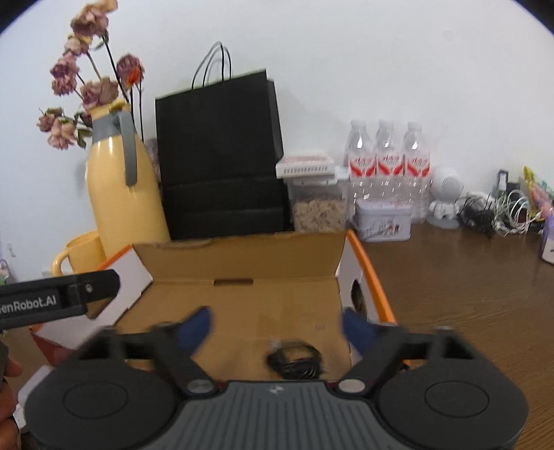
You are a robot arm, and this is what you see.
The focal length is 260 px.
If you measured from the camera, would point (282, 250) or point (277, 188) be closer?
point (282, 250)
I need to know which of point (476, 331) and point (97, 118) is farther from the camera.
point (97, 118)
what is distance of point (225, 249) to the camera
13.9 inches
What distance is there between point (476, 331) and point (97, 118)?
25.1 inches
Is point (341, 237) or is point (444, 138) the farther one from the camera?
point (444, 138)
